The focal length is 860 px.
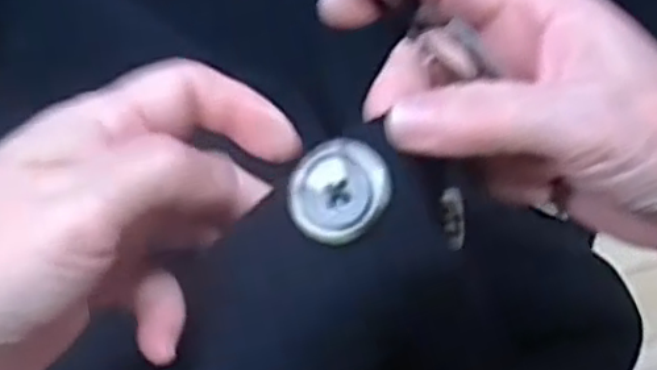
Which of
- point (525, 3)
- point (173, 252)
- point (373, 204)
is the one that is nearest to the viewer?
point (373, 204)

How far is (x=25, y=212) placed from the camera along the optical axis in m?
0.20

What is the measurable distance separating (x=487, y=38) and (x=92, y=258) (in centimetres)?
12.9

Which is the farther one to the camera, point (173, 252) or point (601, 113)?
point (173, 252)

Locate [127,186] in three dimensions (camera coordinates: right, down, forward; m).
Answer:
(-0.050, 0.000, 0.213)

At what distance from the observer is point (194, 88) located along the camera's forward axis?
0.25 meters

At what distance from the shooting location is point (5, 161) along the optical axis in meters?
0.22

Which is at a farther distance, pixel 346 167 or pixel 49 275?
pixel 346 167

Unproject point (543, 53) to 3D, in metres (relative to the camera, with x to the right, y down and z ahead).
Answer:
(0.061, -0.037, 0.245)

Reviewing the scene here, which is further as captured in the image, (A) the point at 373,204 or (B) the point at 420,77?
(B) the point at 420,77

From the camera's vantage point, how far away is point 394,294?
263 millimetres

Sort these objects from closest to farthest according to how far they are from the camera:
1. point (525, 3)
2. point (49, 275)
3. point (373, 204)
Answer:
point (49, 275), point (373, 204), point (525, 3)

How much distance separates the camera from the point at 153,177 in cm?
21.8

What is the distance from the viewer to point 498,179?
26.6 centimetres

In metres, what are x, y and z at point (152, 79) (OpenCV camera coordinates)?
(-0.050, -0.030, 0.247)

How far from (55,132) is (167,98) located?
3.5 cm

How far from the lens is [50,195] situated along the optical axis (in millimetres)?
205

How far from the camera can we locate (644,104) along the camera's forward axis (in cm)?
22.8

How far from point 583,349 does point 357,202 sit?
0.20 metres

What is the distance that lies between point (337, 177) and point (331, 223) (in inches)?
0.49

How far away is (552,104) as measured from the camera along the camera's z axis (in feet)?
0.74

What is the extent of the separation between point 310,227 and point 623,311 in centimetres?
20.8
